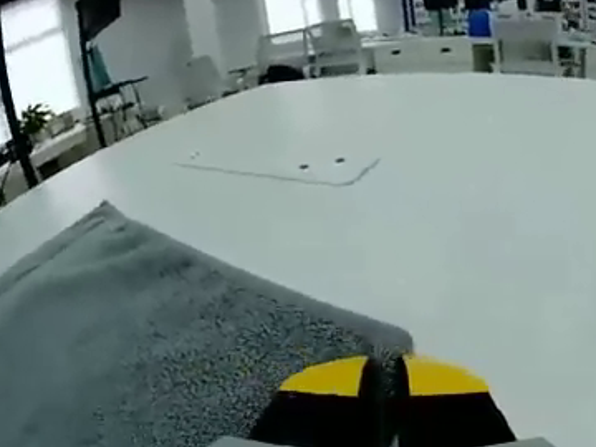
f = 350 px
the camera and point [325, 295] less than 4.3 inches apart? no
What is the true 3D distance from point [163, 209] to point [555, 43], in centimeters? 242.1 centimeters
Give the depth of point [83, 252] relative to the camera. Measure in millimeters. 282 millimeters
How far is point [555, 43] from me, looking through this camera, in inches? 62.3 inches
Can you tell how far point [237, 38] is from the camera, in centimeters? 414.9 centimeters
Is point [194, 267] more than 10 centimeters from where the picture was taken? yes
